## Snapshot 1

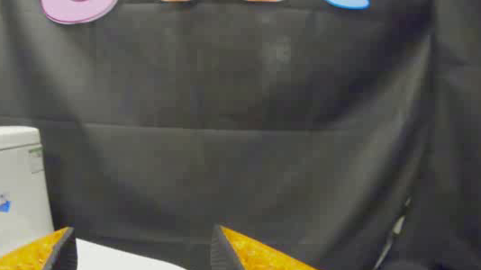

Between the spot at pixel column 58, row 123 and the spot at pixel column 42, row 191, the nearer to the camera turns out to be the spot at pixel column 42, row 191.
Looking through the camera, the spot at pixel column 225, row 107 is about 74.1 cm away.
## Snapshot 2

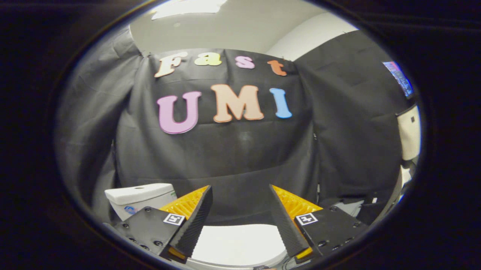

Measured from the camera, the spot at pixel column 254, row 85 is 82.9 cm away.
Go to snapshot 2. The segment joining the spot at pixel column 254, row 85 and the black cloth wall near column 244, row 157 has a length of 60.2 cm.
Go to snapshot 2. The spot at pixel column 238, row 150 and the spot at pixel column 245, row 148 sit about 4.8 cm from each other.
